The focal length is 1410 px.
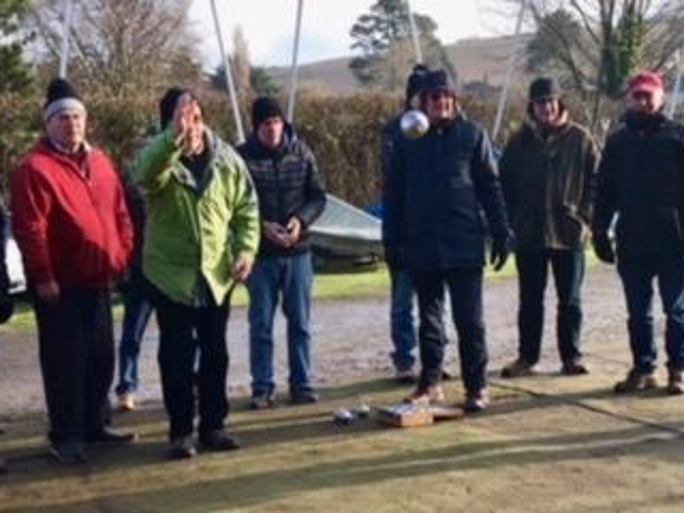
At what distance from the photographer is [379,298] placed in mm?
14836

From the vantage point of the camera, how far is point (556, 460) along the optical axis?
700 centimetres

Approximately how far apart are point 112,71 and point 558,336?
87.6 ft

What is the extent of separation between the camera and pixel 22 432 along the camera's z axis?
320 inches

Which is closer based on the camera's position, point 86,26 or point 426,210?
point 426,210

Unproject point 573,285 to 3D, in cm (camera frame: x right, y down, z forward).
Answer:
(154, 19, 957)

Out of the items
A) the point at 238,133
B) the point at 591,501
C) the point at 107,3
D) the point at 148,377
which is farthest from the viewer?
the point at 107,3

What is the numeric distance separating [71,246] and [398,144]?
228 centimetres

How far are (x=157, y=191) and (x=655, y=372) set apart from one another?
3.54 m

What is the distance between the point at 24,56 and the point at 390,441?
62.0ft

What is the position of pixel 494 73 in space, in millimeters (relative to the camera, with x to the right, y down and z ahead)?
(8298, -9976, 77866)

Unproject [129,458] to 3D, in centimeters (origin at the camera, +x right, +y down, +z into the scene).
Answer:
(-111, 106, 728)

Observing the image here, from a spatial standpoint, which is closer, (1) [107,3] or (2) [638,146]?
(2) [638,146]

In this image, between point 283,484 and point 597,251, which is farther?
point 597,251

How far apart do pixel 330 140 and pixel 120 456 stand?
551 inches

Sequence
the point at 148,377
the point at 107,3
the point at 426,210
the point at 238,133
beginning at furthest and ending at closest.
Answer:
the point at 107,3 > the point at 238,133 > the point at 148,377 > the point at 426,210

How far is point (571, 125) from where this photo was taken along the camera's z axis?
9.57 meters

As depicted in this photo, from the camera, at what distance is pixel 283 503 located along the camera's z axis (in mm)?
6256

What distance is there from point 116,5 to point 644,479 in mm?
32734

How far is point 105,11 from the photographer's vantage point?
124 ft

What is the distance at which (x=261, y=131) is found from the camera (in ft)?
27.9

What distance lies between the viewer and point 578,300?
375 inches

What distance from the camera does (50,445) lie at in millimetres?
7453
